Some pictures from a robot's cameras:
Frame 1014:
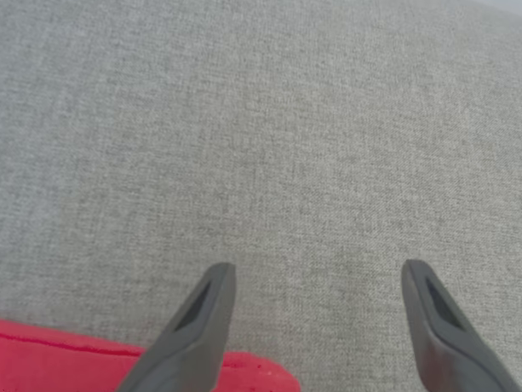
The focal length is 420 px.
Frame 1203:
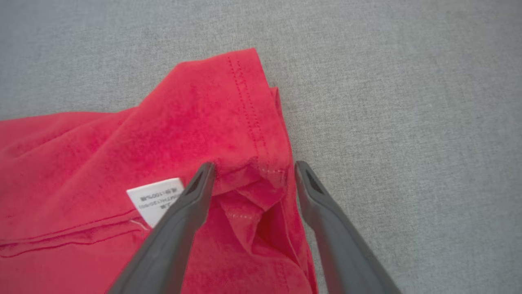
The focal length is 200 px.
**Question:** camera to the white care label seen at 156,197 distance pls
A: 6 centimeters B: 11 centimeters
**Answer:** B

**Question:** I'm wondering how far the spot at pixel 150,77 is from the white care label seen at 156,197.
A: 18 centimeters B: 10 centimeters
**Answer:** B

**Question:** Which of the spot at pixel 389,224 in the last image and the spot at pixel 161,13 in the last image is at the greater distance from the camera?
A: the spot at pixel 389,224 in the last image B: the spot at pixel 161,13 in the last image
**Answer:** B

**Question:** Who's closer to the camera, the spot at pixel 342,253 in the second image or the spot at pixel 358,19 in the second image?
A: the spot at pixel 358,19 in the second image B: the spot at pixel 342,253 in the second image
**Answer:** B

